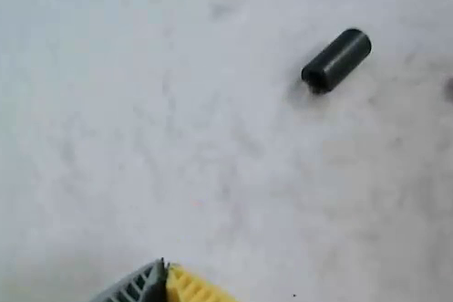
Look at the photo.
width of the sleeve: 17 mm.
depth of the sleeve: 195 mm.
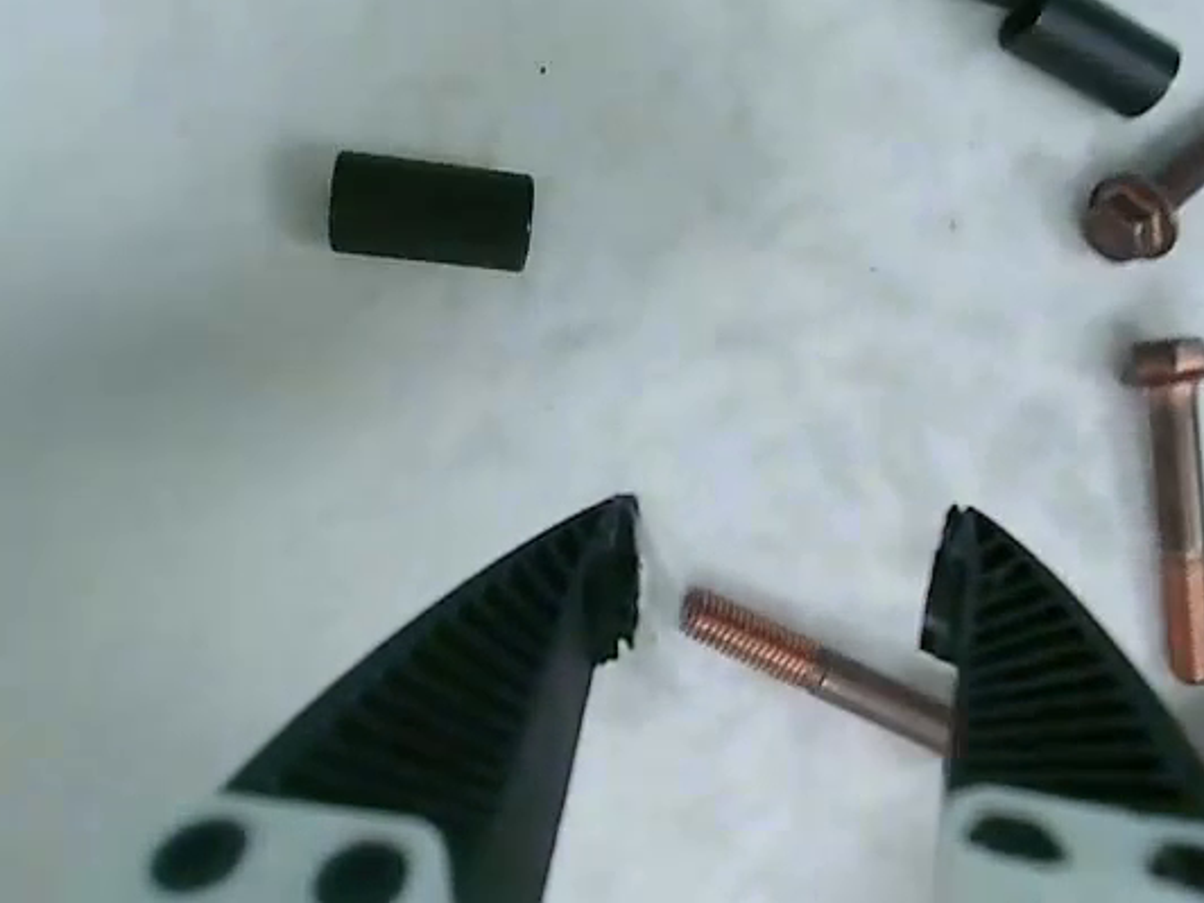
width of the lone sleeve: 17 mm.
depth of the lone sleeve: 171 mm.
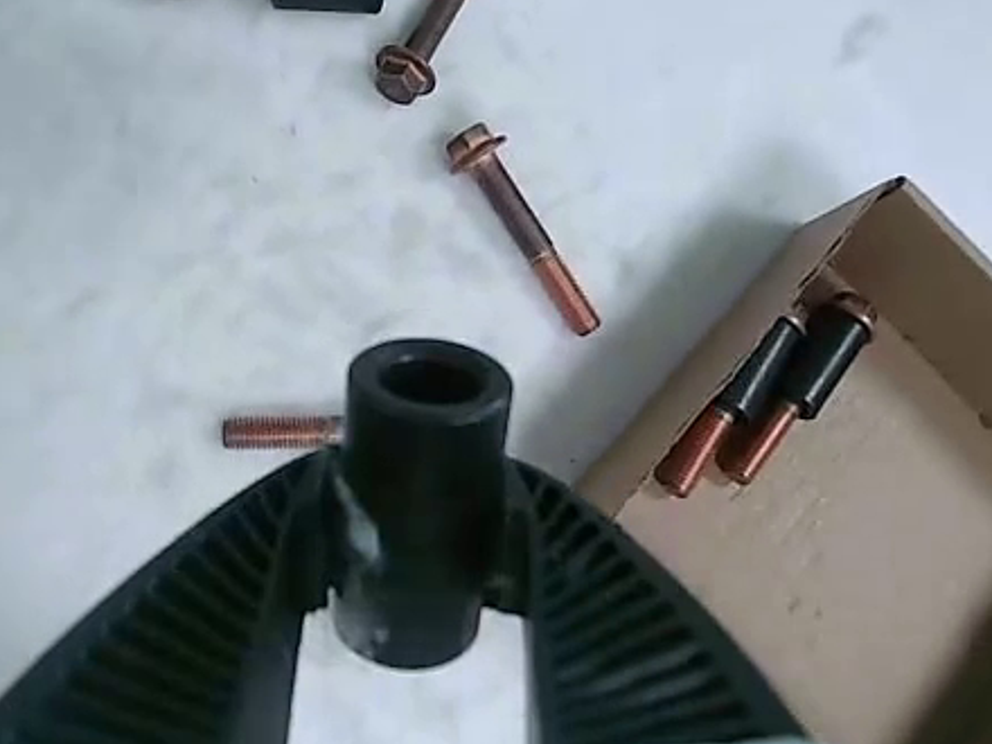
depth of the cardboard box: 329 mm.
